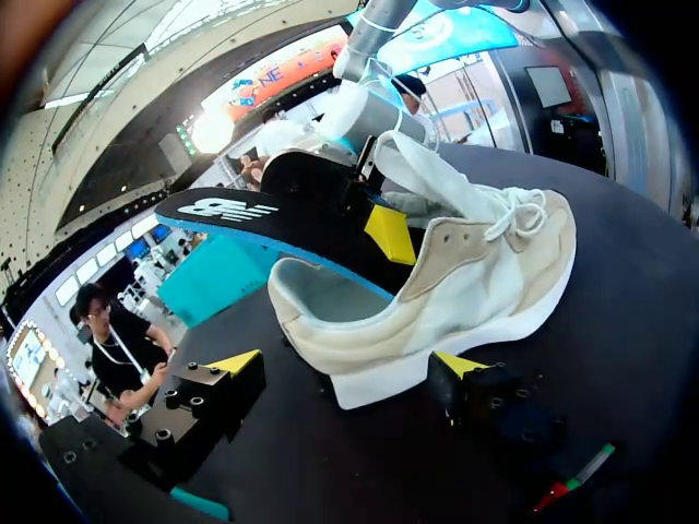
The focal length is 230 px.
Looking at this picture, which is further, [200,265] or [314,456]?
[200,265]

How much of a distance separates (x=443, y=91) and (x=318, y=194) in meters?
4.170

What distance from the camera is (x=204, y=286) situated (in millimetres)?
442

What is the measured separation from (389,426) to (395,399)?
0.078ft

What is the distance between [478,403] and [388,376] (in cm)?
9.3

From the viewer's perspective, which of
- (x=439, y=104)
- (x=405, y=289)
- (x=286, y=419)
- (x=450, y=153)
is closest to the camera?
(x=405, y=289)

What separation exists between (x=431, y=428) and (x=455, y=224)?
136 mm

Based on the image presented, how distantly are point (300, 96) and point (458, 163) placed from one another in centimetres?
626.6

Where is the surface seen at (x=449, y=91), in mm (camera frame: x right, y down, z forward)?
(1652, -2856, 2659)

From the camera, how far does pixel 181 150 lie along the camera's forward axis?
14.744ft

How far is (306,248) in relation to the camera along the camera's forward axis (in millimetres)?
114

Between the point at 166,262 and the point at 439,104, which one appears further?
the point at 166,262

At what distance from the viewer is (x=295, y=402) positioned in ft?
0.650

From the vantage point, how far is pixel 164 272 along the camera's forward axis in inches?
169.87

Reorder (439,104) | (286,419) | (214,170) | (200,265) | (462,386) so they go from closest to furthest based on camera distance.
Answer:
(462,386), (286,419), (200,265), (439,104), (214,170)

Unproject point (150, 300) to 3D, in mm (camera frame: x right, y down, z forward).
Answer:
(-3233, 548, 2736)

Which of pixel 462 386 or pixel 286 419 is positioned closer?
pixel 462 386

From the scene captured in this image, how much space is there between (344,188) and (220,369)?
168 millimetres

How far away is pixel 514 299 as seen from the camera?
0.127m

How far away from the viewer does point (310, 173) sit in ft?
0.647

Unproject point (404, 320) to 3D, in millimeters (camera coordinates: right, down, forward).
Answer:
(31, 29, 121)

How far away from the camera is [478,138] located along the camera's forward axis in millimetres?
1531

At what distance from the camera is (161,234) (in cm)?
468.0
